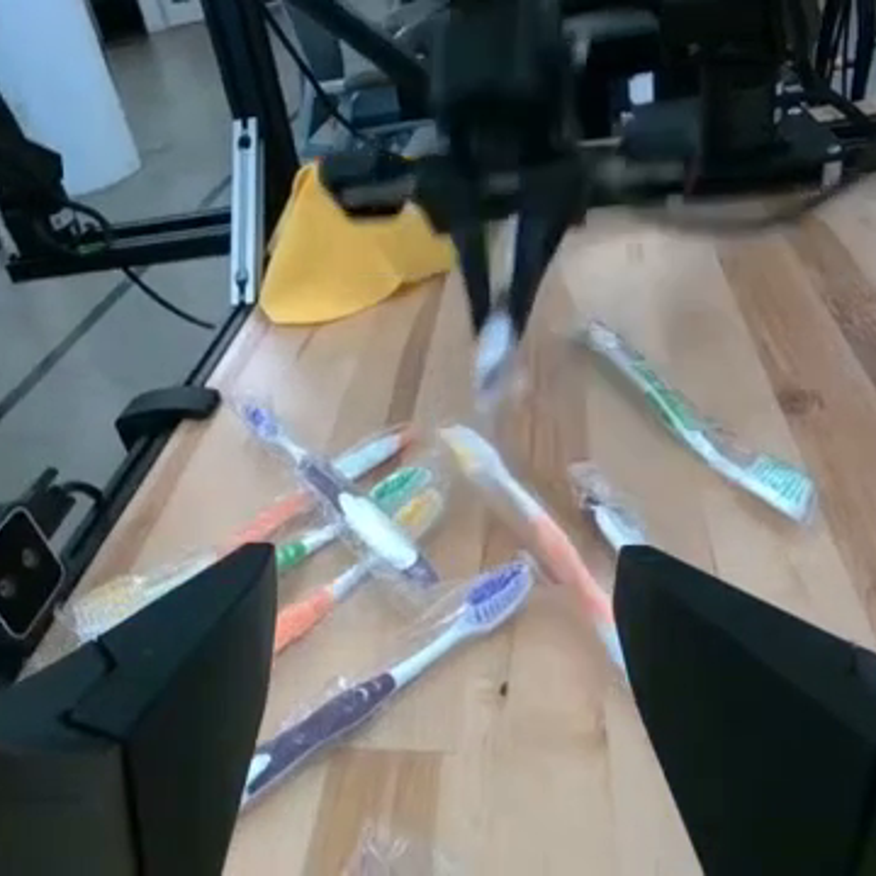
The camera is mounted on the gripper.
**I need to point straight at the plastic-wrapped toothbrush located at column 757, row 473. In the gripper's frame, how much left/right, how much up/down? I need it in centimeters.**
14.5 centimeters to the right, then 6.8 centimeters down

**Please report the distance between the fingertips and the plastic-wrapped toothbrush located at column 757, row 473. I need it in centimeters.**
about 25.5 centimeters

